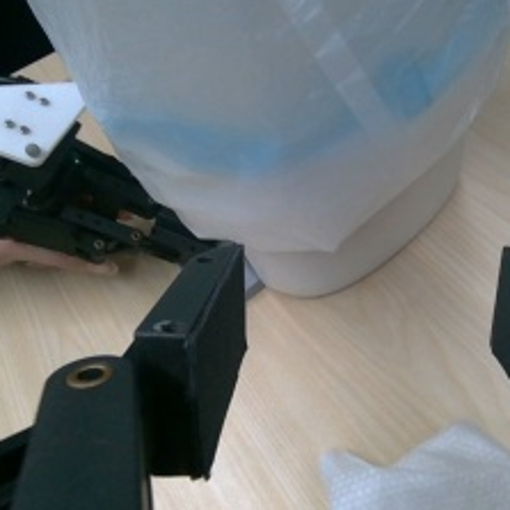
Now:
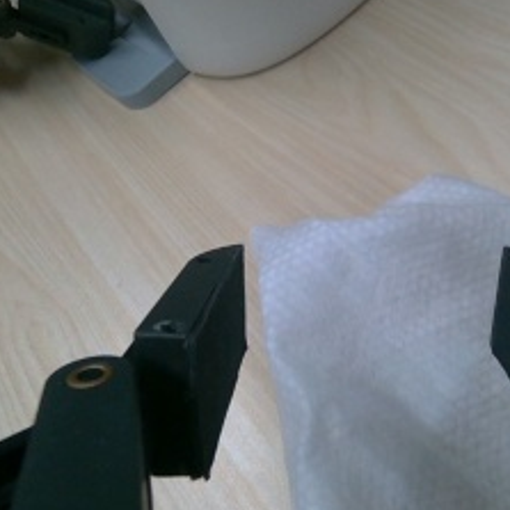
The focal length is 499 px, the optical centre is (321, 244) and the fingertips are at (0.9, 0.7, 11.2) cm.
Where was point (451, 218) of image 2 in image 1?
[469, 479]
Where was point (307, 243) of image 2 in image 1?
[366, 488]
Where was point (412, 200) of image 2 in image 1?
[440, 447]
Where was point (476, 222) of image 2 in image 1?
[487, 484]
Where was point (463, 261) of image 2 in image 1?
out of view
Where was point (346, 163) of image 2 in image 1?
[389, 392]
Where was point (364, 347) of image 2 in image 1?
out of view
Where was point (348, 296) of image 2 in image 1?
out of view
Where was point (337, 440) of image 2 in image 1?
out of view
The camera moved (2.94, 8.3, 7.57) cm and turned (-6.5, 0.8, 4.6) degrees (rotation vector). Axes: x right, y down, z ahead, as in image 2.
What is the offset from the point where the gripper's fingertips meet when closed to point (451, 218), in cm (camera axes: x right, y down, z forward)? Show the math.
Same point in image 1: (469, 479)
Lens distortion: small
Without the rotation = (469, 479) rotated by (6.5, -0.8, -4.6) degrees = (470, 401)
Disparity in y = 401 − 218 = 183 px
Pixels from centre = 401 − 244 = 157 px
Depth = (focal length × move down − pixels from centre × move ahead) / disparity = (499 × 8.3 − 157 × 7.57) / 183 = (4141.7 − 1188.49) / 183 = 2953.21 / 183 = 16.1 cm
Right of the camera = (x − centre x) × depth / focal length = (451 − 321) × 16.1 / 499 = 4.2 cm
Down from the camera = (y − centre y) × depth / focal length = (218 − 244) × 16.1 / 499 = -0.8 cm
From the fingertips = (right, down, depth) − fingertips = (4.2, -0.8, 16.1) − (0.9, 0.7, 11.2) = (3.3, -1.5, 4.9) cm
Between the fingers? no
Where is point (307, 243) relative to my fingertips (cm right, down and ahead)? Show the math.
Same point in image 1: (366, 488)
Lens distortion: small
Without the rotation = (366, 488) rotated by (6.5, -0.8, -4.6) degrees = (373, 417)
Disparity in y = 417 − 243 = 174 px
Pixels from centre = 417 − 244 = 173 px
Depth = (focal length × move down − pixels from centre × move ahead) / disparity = (499 × 8.3 − 173 × 7.57) / 174 = (4141.7 − 1309.61) / 174 = 2832.09 / 174 = 16.3 cm
Right of the camera = (x − centre x) × depth / focal length = (307 − 321) × 16.3 / 499 = -0.5 cm
Down from the camera = (y − centre y) × depth / focal length = (243 − 244) × 16.3 / 499 = 0.0 cm
From the fingertips = (right, down, depth) − fingertips = (-0.5, 0.0, 16.3) − (0.9, 0.7, 11.2) = (-1.4, -0.7, 5.1) cm
Between the fingers? no
